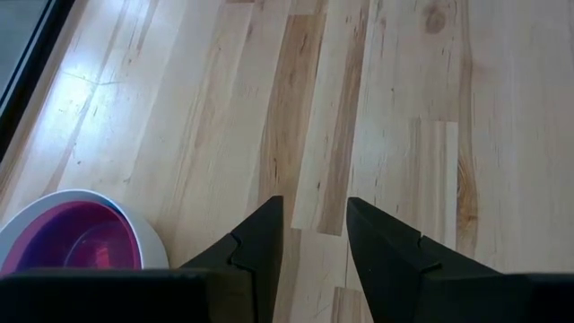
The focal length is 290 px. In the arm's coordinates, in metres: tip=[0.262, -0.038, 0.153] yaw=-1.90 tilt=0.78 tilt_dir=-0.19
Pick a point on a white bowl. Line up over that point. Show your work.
White bowl: at (150, 246)
Where the gripper would land: (326, 258)
Gap right in the image: about -0.139 m
Gap up in the image: about 0.008 m
Image right, in the arm's axes = (cos(yaw), sin(yaw)) = (cos(-1.90), sin(-1.90)) = (-0.323, -0.946)
Image up, in the arm's axes = (-sin(yaw), cos(yaw)) = (0.946, -0.323)
Move = gap right * image right + gap up * image up = -0.139 * (-0.323, -0.946) + 0.008 * (0.946, -0.323) = (0.052, 0.129) m
Goal = tip + move = (0.262, -0.038) + (0.052, 0.129) = (0.314, 0.091) m
Length of the move = sqrt(0.052^2 + 0.129^2) = 0.139 m
Lined up to begin with (within 0.02 m)? 0.139 >= 0.02, so no
